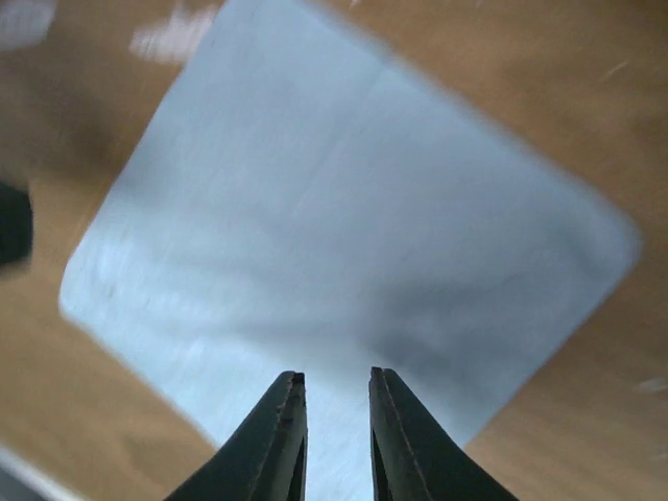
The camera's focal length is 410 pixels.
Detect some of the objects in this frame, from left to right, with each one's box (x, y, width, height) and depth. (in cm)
black plastic part: [0, 182, 33, 85], 9.6 cm
light blue cloth: [62, 0, 577, 501], 12.6 cm

